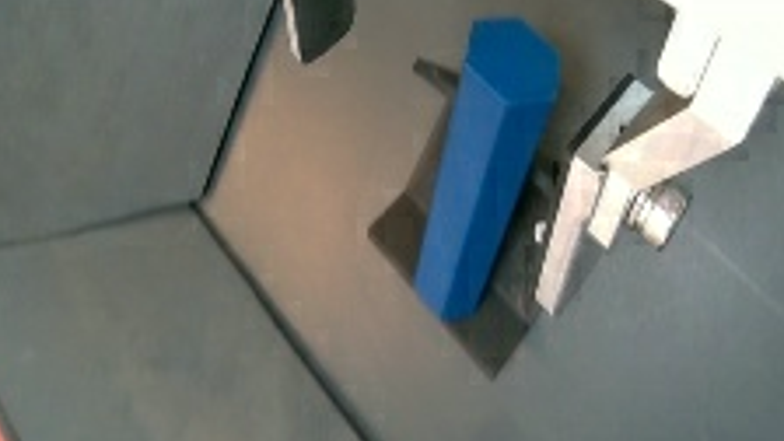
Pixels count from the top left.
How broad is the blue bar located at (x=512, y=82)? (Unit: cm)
4.4 cm
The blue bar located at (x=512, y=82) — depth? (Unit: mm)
255 mm
